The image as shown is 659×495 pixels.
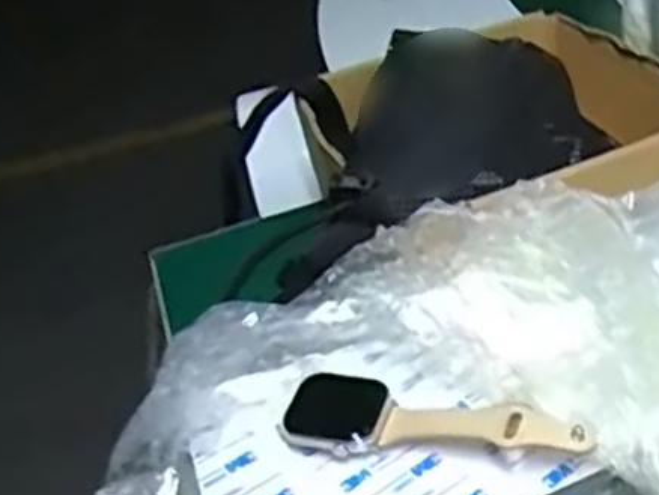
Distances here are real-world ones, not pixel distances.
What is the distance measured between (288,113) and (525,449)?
1.068ft

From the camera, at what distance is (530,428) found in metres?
0.362

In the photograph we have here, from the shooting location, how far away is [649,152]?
46.6cm

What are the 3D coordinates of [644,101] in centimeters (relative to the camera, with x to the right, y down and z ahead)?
(25.3, -11.7, 72.3)

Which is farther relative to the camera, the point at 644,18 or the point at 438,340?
the point at 644,18

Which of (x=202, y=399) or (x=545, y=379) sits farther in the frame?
(x=202, y=399)

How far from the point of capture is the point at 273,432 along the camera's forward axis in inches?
16.28

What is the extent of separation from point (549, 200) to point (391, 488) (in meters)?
0.152

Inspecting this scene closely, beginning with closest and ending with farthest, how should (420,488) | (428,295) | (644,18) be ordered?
(420,488) < (428,295) < (644,18)

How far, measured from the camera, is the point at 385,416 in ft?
1.294

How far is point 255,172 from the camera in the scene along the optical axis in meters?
0.668

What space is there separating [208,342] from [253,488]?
7.9cm

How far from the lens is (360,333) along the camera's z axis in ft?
1.422

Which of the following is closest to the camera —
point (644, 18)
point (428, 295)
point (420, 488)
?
point (420, 488)

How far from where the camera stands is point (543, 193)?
430 mm

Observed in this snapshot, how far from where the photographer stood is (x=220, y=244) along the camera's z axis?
0.647m

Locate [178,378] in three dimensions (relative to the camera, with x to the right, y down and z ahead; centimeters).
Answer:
(-6.5, 5.8, 43.7)

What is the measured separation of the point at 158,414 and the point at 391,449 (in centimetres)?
11.0

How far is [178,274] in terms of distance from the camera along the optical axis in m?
0.645

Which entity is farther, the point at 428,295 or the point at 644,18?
the point at 644,18

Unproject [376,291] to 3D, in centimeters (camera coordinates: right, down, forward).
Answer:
(2.1, 2.0, 42.0)

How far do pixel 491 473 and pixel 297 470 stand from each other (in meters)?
0.079

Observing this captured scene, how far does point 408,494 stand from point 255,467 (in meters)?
0.067
